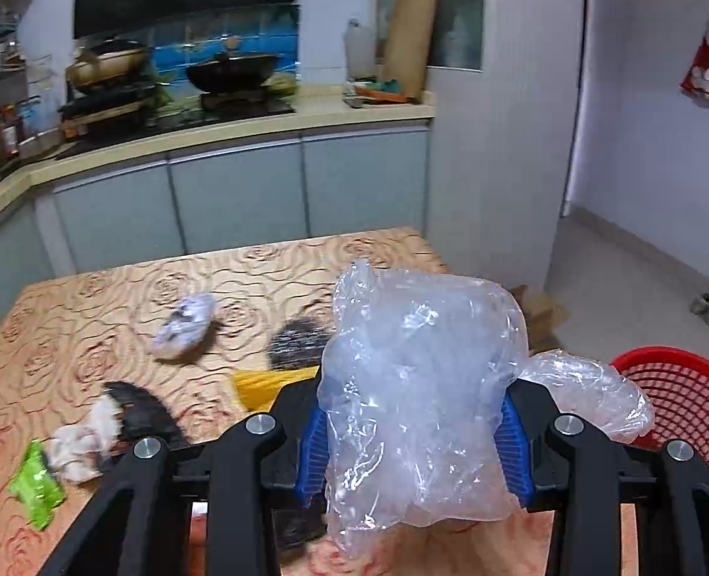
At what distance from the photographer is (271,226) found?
1069 mm

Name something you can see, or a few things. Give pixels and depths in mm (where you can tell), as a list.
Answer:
- bench (97, 293): 451 mm
- crumpled clear plastic bag (418, 393)

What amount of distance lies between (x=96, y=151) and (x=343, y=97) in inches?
32.94

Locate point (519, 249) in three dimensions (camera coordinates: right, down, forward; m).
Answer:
(0.484, -0.111, 1.064)

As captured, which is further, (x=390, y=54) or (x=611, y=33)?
(x=611, y=33)

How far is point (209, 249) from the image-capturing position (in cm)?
104.0

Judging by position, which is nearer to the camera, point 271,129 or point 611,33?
point 271,129

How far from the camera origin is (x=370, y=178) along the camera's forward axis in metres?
1.090

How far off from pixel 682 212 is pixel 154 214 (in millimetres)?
2295

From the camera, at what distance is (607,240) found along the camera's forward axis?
191.9cm

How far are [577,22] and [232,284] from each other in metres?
1.033

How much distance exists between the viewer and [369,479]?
0.085 meters

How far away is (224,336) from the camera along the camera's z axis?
1.248 feet

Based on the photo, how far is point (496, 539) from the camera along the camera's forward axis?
0.639 feet

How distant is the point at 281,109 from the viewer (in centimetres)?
100.7

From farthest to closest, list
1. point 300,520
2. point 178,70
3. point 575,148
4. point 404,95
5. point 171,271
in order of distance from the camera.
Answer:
point 575,148 > point 178,70 > point 404,95 > point 171,271 > point 300,520

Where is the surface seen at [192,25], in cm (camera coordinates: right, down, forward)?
(-65.4, -95.0, 111.2)

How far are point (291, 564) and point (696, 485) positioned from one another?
22.6cm
